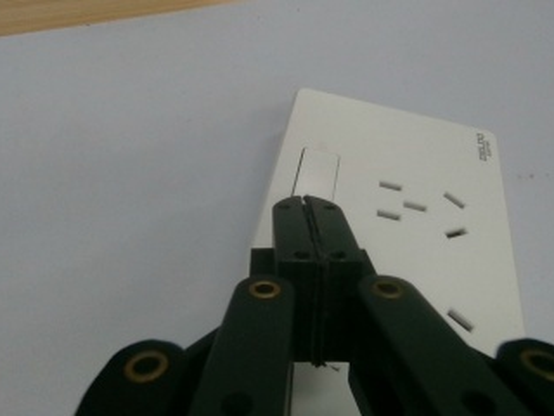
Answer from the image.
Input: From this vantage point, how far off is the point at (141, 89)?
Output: The point at (141, 89) has a depth from the camera of 18.0 cm.
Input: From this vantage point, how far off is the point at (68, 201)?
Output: The point at (68, 201) has a depth from the camera of 14.3 cm.
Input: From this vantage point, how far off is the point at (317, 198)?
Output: The point at (317, 198) has a depth from the camera of 11.6 cm.
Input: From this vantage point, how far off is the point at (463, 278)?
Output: The point at (463, 278) has a depth from the camera of 11.9 cm.
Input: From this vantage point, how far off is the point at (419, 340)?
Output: The point at (419, 340) has a depth from the camera of 5.9 cm.
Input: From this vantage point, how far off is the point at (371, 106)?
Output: The point at (371, 106) has a depth from the camera of 15.6 cm.
